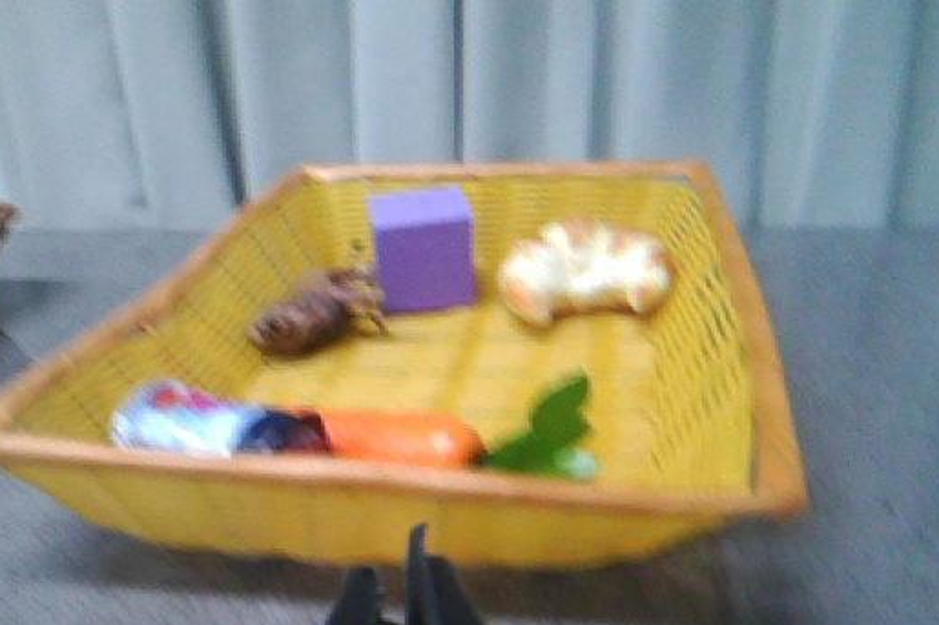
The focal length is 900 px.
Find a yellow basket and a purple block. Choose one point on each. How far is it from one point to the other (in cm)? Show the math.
Yellow basket: at (695, 445), depth ≈ 35.0 cm
Purple block: at (420, 225), depth ≈ 52.2 cm
Offset across the image ≈ 15.4 cm
Depth offset = 52.2 - 35.0 = 17.2 cm
Straight-line distance = √(offset across the image² + depth offset²) = √(15.4² + 17.2²) = 23.1 cm
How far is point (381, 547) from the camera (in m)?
0.323
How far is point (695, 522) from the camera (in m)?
0.281
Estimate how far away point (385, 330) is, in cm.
53.6
